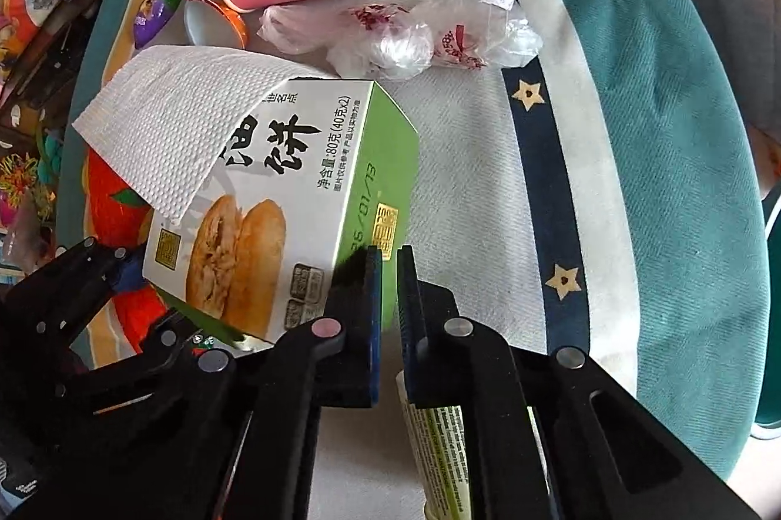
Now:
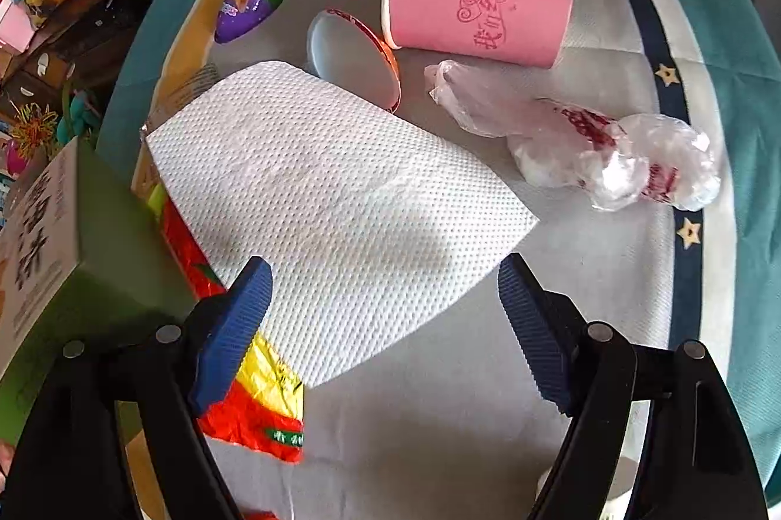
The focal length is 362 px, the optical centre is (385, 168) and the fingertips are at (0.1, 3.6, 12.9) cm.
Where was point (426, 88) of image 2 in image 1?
[256, 32]
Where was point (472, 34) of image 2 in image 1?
out of view
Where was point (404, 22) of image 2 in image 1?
out of view
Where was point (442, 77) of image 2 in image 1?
[268, 21]
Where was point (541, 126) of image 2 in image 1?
[338, 31]
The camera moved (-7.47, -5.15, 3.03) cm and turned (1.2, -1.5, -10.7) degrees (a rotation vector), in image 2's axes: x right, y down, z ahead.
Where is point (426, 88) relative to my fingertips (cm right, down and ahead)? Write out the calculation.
In image 1: (256, 32)
Lens distortion: too large to triangulate
Estimated depth ~ 17.7 cm
Right of the camera = (x - centre x) * depth / focal length = (426 - 385) * 17.7 / 362 = 2.0 cm
Down from the camera = (y - centre y) * depth / focal length = (88 - 168) * 17.7 / 362 = -3.9 cm
Offset = (right, down, depth) - fingertips = (2.0, -3.9, 17.7) - (0.1, 3.6, 12.9) = (1.9, -7.5, 4.8) cm
Is that point where the fingertips would close? no
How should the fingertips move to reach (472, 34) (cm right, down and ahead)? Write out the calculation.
In image 1: out of view, so can't triangulate
Estimated depth ~ 15.9 cm
Right of the camera ~ 4.1 cm
Down from the camera ~ -6.3 cm
Offset = (right, down, depth) - fingertips = (4.1, -6.3, 15.9) - (0.1, 3.6, 12.9) = (4.0, -9.9, 3.0) cm
Is that point where the fingertips would close? no
